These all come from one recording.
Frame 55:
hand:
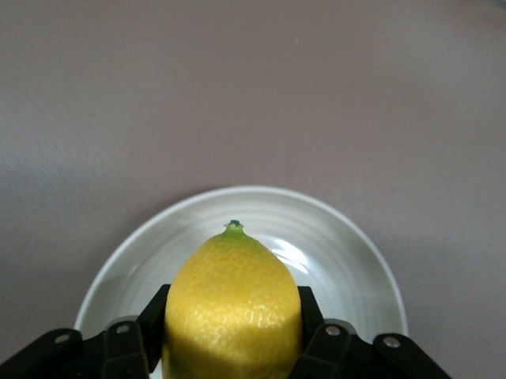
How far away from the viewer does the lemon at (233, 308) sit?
The z-distance from the camera to the lemon at (233, 308) is 10.9 cm.
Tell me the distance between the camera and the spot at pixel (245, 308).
The distance between the camera and the spot at pixel (245, 308) comes out to 10.9 cm.
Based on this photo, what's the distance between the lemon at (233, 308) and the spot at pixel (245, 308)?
Going straight from the lemon at (233, 308) to the spot at pixel (245, 308) covers 0.4 cm.
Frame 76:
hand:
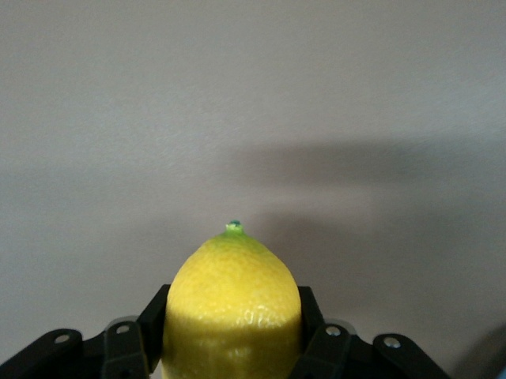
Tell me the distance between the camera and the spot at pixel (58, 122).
The depth at the spot at pixel (58, 122) is 22.6 cm.
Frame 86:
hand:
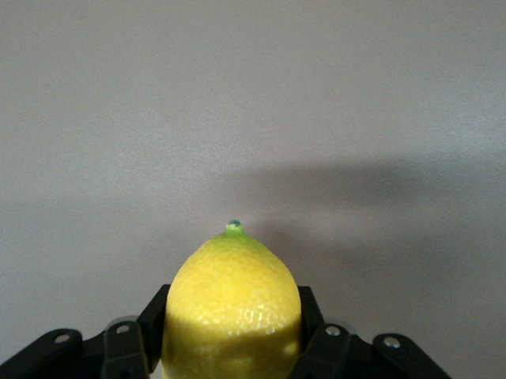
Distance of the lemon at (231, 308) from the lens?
From the viewpoint of this photo, the lemon at (231, 308) is 10.8 cm away.
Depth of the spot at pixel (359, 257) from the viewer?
In this image, the depth of the spot at pixel (359, 257) is roughly 20.7 cm.
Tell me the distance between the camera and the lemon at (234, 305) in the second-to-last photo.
The depth at the lemon at (234, 305) in the second-to-last photo is 10.8 cm.
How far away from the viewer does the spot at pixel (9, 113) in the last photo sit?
Measured from the camera, the spot at pixel (9, 113) in the last photo is 21.7 cm away.
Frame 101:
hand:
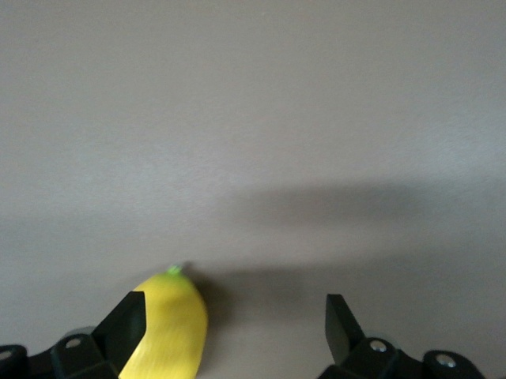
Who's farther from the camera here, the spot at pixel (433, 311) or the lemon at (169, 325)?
As for the spot at pixel (433, 311) and the lemon at (169, 325), the farther away is the spot at pixel (433, 311).
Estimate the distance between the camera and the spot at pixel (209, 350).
Looking through the camera, the spot at pixel (209, 350) is about 23.4 cm away.
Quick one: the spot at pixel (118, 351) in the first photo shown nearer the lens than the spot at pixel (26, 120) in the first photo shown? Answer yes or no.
Yes.
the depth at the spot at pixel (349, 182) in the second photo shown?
The estimated depth of the spot at pixel (349, 182) in the second photo shown from the camera is 22.0 cm.
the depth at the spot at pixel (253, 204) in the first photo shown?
Measured from the camera, the spot at pixel (253, 204) in the first photo shown is 18.6 cm away.
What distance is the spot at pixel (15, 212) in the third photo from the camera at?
The z-distance from the camera to the spot at pixel (15, 212) in the third photo is 22.1 cm.
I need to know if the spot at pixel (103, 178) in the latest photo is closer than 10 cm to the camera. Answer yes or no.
No.
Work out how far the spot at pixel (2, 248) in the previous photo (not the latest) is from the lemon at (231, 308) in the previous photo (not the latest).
The 3D distance between the spot at pixel (2, 248) in the previous photo (not the latest) and the lemon at (231, 308) in the previous photo (not the latest) comes to 21.3 cm.
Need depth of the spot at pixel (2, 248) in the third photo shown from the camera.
The depth of the spot at pixel (2, 248) in the third photo shown is 22.4 cm.
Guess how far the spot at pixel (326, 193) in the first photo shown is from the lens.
Measured from the camera, the spot at pixel (326, 193) in the first photo shown is 21.4 cm away.
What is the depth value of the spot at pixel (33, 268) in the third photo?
The spot at pixel (33, 268) in the third photo lies at roughly 22.3 cm from the camera.
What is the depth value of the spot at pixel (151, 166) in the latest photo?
From where the picture was taken, the spot at pixel (151, 166) in the latest photo is about 23.7 cm away.
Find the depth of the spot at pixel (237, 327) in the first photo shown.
The spot at pixel (237, 327) in the first photo shown lies at roughly 10.6 cm from the camera.
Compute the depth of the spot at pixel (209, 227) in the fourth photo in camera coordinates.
The camera is separated from the spot at pixel (209, 227) in the fourth photo by 23.5 cm.
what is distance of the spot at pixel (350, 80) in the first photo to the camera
From where the picture was taken, the spot at pixel (350, 80) in the first photo is about 22.3 cm away.
